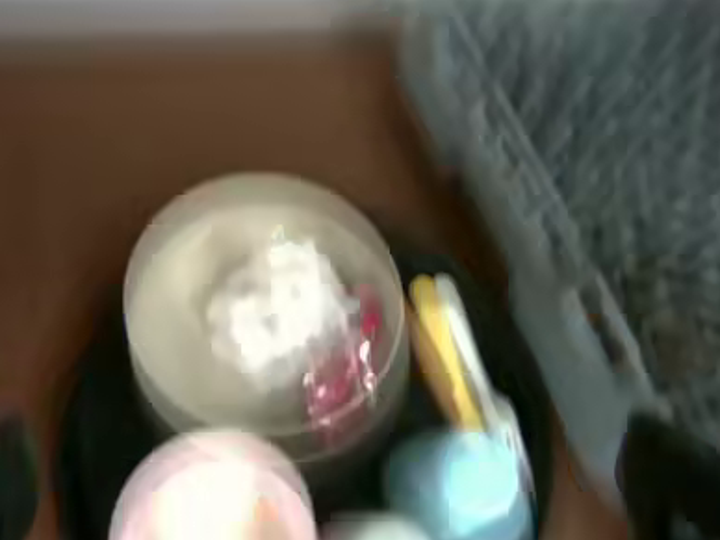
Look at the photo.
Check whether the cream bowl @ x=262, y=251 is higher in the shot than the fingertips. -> Yes.
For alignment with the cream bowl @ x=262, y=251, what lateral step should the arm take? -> Probably 5.8 centimeters to the left.
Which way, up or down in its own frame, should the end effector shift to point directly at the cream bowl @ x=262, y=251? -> Go down.
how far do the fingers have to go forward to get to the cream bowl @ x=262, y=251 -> I'd say 36.7 centimeters.
